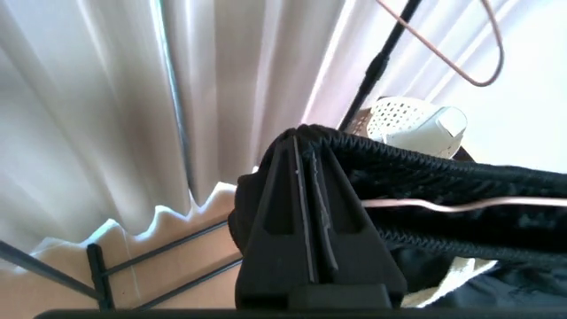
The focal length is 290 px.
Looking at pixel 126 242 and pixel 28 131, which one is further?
pixel 126 242

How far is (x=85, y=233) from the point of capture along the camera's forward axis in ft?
3.34

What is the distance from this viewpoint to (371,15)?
770mm

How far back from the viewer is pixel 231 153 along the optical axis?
1035 mm

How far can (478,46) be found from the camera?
1196 millimetres

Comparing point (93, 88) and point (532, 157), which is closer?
point (93, 88)

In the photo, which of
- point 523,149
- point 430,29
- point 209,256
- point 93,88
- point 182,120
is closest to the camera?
point 93,88

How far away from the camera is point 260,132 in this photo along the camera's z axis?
107.7 centimetres

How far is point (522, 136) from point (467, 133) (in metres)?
0.24

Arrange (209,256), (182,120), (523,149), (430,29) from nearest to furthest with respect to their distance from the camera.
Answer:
(182,120), (430,29), (209,256), (523,149)

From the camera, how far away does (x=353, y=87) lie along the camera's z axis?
1003 mm

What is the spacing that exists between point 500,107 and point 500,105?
0.48 inches

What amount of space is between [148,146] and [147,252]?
470mm

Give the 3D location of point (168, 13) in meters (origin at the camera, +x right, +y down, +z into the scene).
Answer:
(-0.196, -0.258, 0.503)

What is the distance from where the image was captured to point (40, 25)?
1.485ft

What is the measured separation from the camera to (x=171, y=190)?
100.3cm

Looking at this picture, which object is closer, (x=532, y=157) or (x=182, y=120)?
(x=182, y=120)

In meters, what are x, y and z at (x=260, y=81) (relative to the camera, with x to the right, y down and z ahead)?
(-0.054, -0.210, 0.769)

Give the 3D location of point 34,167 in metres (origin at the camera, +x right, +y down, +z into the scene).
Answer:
(-0.593, 0.018, 0.689)

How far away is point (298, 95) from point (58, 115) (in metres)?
0.60

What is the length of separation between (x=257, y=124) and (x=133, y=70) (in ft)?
1.38

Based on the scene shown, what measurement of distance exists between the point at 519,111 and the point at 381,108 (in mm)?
591

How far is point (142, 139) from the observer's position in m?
0.79
